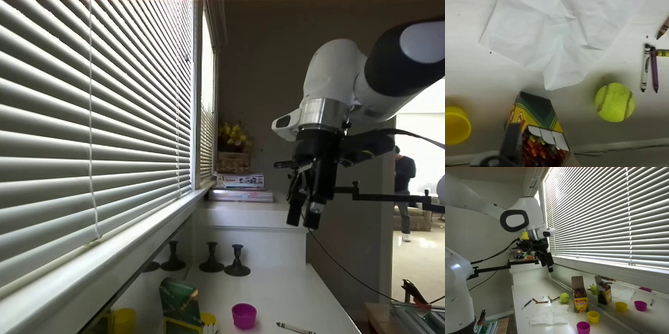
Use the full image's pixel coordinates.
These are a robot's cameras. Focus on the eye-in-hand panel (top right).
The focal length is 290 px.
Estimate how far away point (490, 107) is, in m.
0.456
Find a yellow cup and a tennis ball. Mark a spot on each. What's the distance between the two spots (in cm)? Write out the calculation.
Yellow cup: pixel (449, 125), depth ~ 42.6 cm
Tennis ball: pixel (615, 102), depth ~ 43.3 cm
Offset across the image ~ 24.7 cm
Depth offset = 43.3 - 42.6 = 0.7 cm
Distance = sqrt(offset across the image**2 + depth offset**2) = sqrt(24.7**2 + 0.7**2) = 24.7 cm
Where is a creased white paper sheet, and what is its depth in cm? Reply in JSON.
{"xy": [563, 21], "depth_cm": 39.3}
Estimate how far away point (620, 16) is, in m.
0.418
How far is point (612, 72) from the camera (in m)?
0.467
